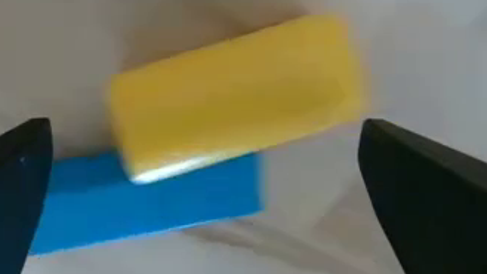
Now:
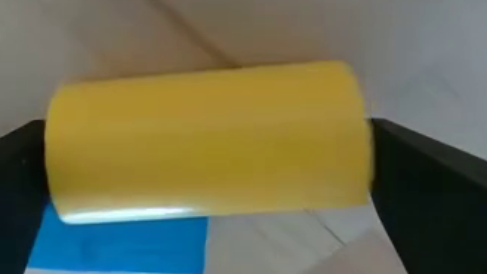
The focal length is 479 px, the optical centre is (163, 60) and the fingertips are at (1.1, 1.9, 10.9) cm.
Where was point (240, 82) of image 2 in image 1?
[252, 46]
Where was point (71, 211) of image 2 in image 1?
[141, 173]
